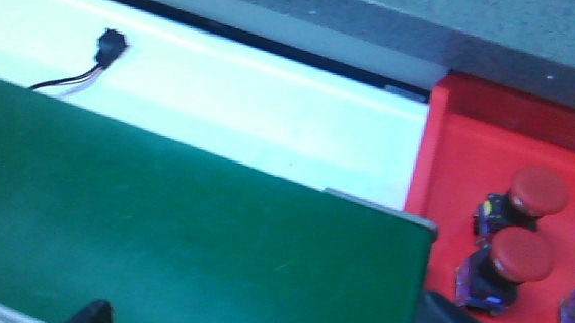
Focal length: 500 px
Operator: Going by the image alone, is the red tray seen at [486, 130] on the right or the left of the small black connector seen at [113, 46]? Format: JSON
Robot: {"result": "right"}
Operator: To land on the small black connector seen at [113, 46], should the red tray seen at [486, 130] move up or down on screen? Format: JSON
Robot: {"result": "up"}
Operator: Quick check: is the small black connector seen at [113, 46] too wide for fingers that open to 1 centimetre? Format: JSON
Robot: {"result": true}
